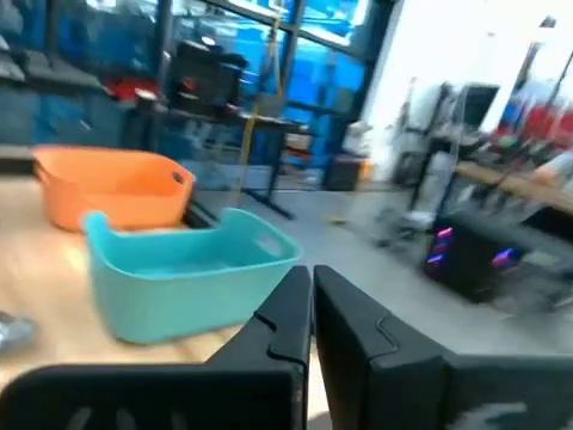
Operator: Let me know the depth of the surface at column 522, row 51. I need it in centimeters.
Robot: approximately 406.3 cm
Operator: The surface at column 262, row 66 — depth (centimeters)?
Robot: approximately 434.6 cm
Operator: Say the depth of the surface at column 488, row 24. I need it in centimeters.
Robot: approximately 434.1 cm
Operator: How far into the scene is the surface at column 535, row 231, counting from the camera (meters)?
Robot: approximately 2.604 m
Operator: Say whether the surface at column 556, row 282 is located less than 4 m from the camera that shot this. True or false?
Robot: true
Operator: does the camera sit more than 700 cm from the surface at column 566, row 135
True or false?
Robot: false
